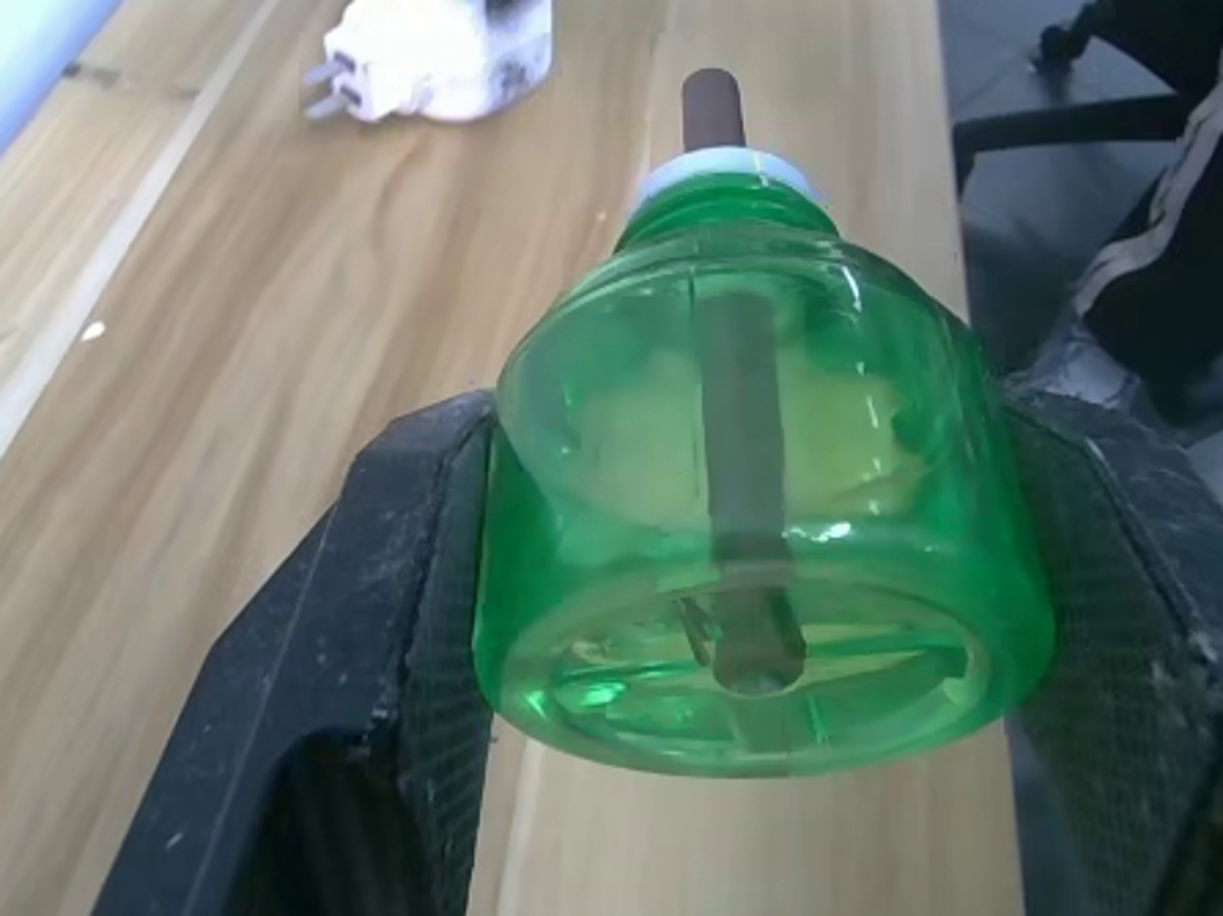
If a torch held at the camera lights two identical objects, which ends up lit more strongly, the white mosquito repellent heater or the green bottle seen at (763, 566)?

The green bottle

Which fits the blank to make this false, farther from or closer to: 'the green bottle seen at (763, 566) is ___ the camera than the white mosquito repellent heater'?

Farther from

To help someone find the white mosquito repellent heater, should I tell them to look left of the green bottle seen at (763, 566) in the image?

Yes

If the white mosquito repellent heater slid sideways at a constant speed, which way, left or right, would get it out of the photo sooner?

Left

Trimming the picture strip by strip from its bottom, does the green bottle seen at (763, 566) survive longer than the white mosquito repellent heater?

No

